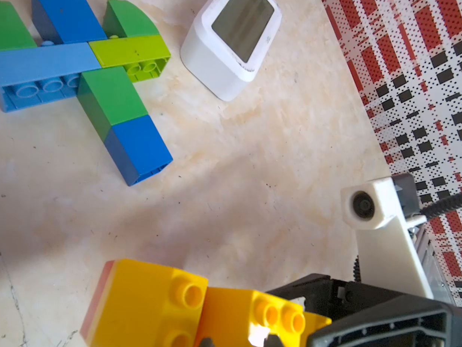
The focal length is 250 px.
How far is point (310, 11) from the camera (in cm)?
45.9
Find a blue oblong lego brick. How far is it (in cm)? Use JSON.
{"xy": [13, 67], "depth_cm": 15.3}
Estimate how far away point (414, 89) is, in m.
0.50
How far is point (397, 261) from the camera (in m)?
0.17
